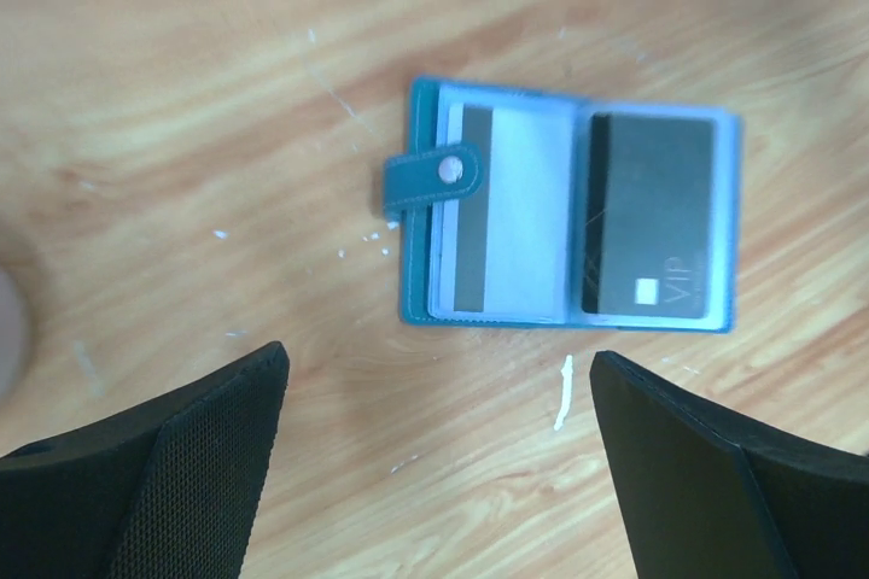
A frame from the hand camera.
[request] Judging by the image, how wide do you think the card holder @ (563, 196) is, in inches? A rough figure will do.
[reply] 4 in
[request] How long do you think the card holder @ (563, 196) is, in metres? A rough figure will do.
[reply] 0.15 m
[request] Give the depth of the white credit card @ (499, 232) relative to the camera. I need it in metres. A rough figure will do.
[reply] 0.22 m
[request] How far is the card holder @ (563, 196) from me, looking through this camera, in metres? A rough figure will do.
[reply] 0.22 m
